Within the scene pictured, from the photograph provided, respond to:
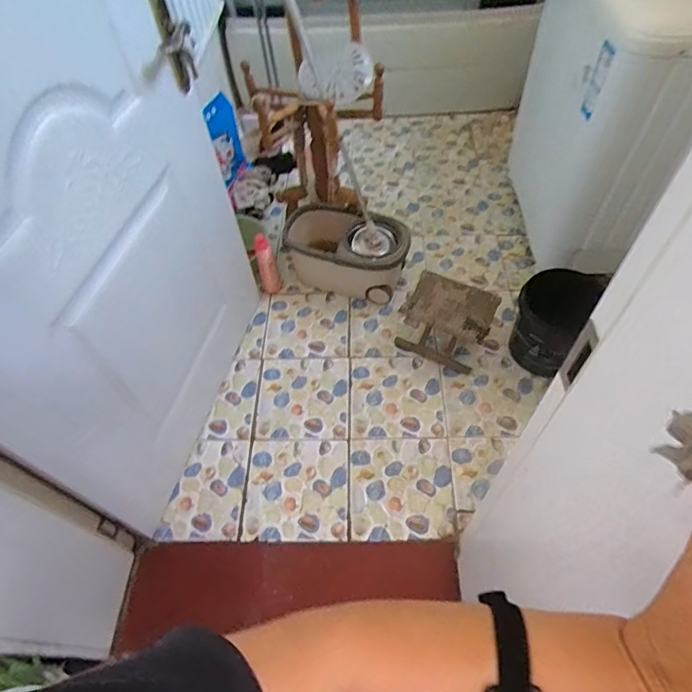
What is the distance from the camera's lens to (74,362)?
0.970 m

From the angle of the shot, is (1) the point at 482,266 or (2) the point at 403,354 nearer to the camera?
(2) the point at 403,354

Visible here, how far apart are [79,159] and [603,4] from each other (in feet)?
4.524

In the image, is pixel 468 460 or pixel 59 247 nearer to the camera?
pixel 59 247

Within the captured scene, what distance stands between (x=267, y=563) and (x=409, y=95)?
215.3 centimetres

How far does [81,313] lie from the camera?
92.3 centimetres

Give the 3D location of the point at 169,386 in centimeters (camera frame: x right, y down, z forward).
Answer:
(-46.5, 10.6, 126.4)

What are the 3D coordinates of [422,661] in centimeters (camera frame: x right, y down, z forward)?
(5.0, 20.6, 31.3)

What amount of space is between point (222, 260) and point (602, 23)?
4.094 feet

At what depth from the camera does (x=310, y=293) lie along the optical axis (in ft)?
5.787

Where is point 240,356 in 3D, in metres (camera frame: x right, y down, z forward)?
(-0.357, 0.034, 1.623)

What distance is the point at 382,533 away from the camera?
1.311 meters

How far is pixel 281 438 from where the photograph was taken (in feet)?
4.803

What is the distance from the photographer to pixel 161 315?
1191 mm

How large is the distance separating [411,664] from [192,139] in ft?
3.917

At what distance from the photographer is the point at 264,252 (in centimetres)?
167.5

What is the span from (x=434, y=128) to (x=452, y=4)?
1.599 ft

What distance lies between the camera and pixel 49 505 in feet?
3.581

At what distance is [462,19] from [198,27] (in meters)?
1.150

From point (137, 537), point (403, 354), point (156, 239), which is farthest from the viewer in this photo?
point (403, 354)

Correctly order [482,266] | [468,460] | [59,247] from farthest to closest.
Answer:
[482,266], [468,460], [59,247]

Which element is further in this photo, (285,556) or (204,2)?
(204,2)

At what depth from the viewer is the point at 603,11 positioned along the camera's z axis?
1305mm
